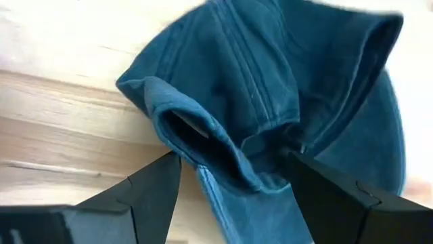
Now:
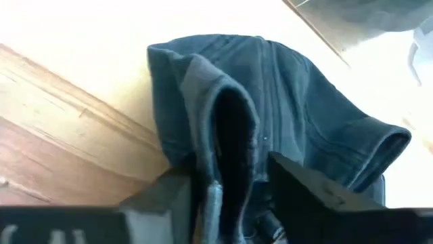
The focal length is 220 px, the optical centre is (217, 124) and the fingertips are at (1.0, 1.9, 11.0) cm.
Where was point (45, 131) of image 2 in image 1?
[104, 131]
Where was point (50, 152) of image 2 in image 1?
[115, 145]
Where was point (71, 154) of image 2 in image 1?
[131, 143]
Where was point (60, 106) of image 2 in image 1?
[107, 110]
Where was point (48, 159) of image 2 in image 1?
[115, 150]
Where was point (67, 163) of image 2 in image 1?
[129, 149]
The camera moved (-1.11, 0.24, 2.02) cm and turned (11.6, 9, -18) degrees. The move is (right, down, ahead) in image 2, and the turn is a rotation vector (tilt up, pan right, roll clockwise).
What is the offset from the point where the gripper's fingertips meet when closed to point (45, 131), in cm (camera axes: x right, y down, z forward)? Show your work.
Match in image 1: (104, 131)
Lens distortion: small
Without the rotation = (104, 131) rotated by (-11.6, -9, 18) degrees = (51, 133)
Shift in x = 51 - 45 = 6 px, too small to triangulate
Depth ≈ 10.7 cm
Right of the camera = (x - centre x) · depth / focal length = (45 - 217) · 10.7 / 220 = -8.4 cm
Down from the camera = (y - centre y) · depth / focal length = (131 - 124) · 10.7 / 220 = 0.3 cm
Offset = (right, down, depth) - fingertips = (-8.4, 0.3, 10.7) - (1.0, 1.9, 11.0) = (-9.4, -1.6, -0.3) cm
Would the fingertips close on that exact spot? no
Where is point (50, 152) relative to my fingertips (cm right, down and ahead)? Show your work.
Match in image 1: (115, 145)
Lens distortion: small
Without the rotation = (115, 145) rotated by (-11.6, -9, 18) degrees = (57, 152)
Shift in x = 57 - 50 = 7 px, too small to triangulate
Depth ≈ 10.8 cm
Right of the camera = (x - centre x) · depth / focal length = (50 - 217) · 10.8 / 220 = -8.2 cm
Down from the camera = (y - centre y) · depth / focal length = (152 - 124) · 10.8 / 220 = 1.4 cm
Offset = (right, down, depth) - fingertips = (-8.2, 1.4, 10.8) - (1.0, 1.9, 11.0) = (-9.2, -0.5, -0.2) cm
Would the fingertips close on that exact spot? no
